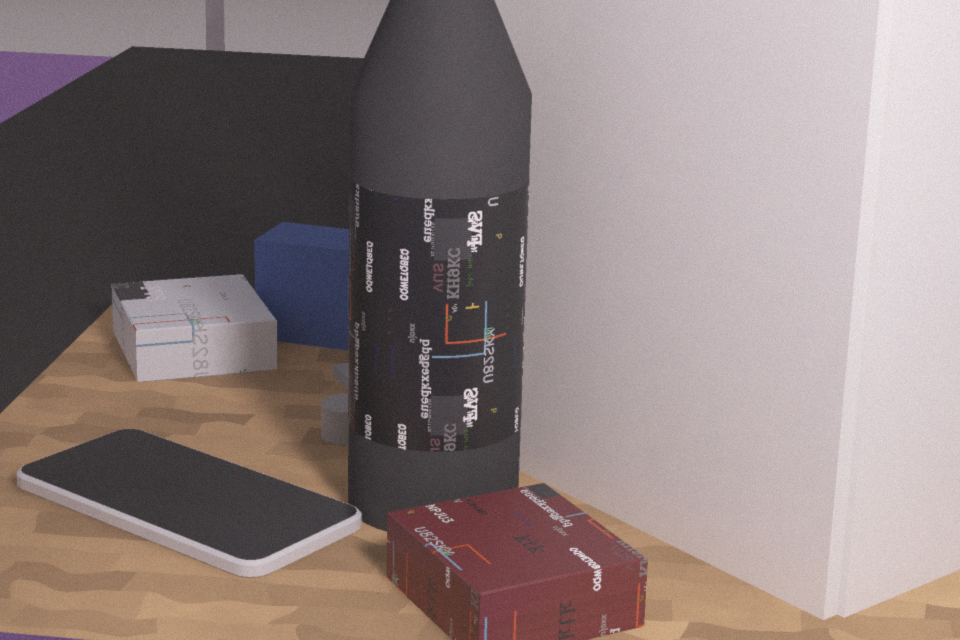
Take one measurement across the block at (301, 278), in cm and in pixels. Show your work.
True size ≈ 6.7 cm
Opposite edges: (301, 224), (301, 344)
Apparent size = 344 - 224 = 120 px
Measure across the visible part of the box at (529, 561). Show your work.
True size ≈ 10.8 cm
Opposite edges: (387, 561), (647, 561)
Apparent size = 647 - 387 = 260 px
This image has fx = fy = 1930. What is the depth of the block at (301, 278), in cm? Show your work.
Distance = focal length × true size / apparent size = 1930 × 6.7 / 120 = 107.8 cm
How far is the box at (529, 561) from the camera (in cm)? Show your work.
Distance = focal length × true size / apparent size = 1930 × 10.8 / 260 = 80.2 cm
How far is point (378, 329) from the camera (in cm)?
80.7
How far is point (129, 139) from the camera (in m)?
1.51
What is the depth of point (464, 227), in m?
0.79
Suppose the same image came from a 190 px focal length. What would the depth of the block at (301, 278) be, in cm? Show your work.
Distance = focal length × true size / apparent size = 190 × 6.7 / 120 = 10.6 cm
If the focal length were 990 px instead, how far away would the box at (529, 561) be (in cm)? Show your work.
Distance = focal length × true size / apparent size = 990 × 10.8 / 260 = 41.1 cm
